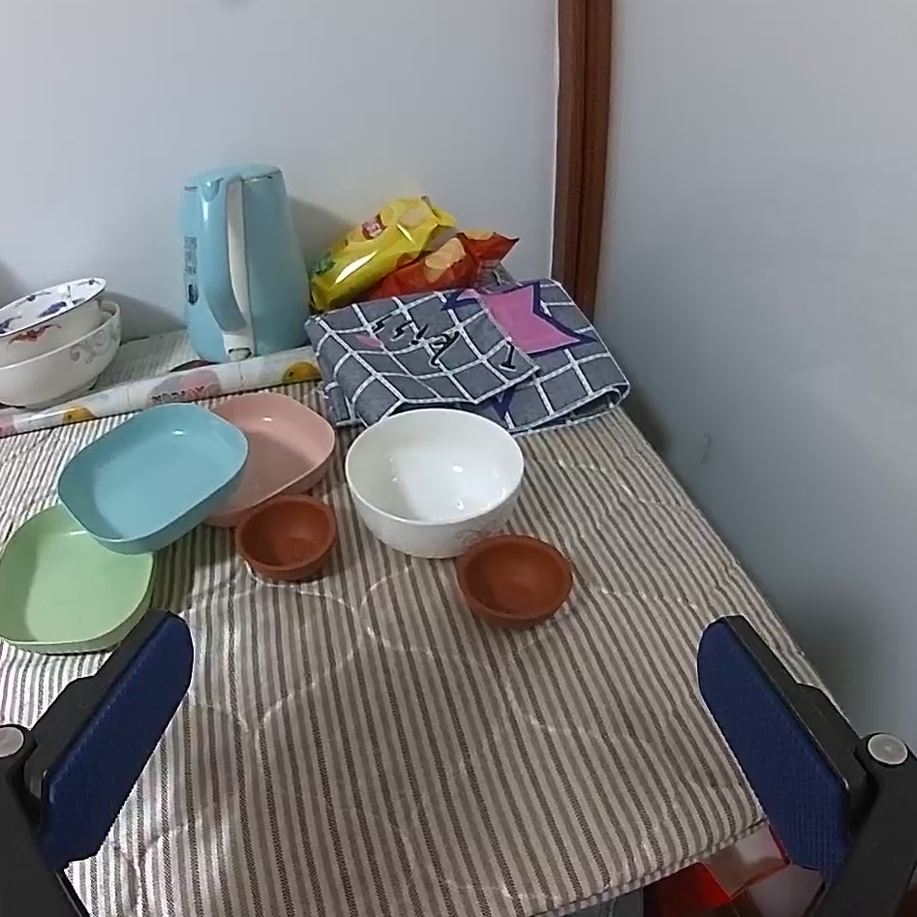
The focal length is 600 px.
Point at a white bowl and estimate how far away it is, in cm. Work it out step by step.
Pixel: (431, 478)
Edge pixels: (348, 483), (520, 483)
Size in pixels = 520 - 348 = 172 px
True size ≈ 11.7 cm
Depth = focal length × true size / size in pixels = 600 × 11.7 / 172 = 40.8 cm
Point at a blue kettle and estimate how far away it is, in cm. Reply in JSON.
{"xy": [242, 264], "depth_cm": 54.7}
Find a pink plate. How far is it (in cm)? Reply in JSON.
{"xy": [290, 443], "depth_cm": 51.2}
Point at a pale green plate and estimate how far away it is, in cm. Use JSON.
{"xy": [59, 592], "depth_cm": 37.1}
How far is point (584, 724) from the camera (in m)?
0.309
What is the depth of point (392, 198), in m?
0.707
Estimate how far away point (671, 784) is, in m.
0.276
